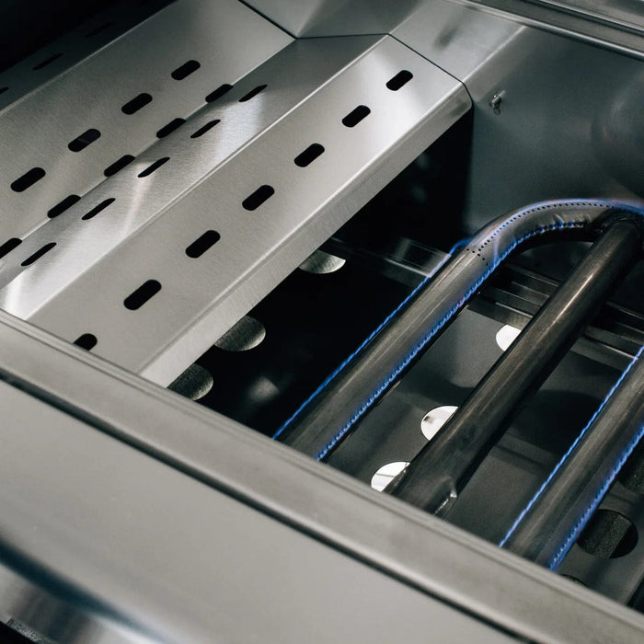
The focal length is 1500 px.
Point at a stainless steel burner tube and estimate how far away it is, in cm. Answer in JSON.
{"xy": [517, 373], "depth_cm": 93.3}
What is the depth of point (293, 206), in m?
0.954
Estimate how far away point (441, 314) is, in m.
0.970
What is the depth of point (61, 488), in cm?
66.9
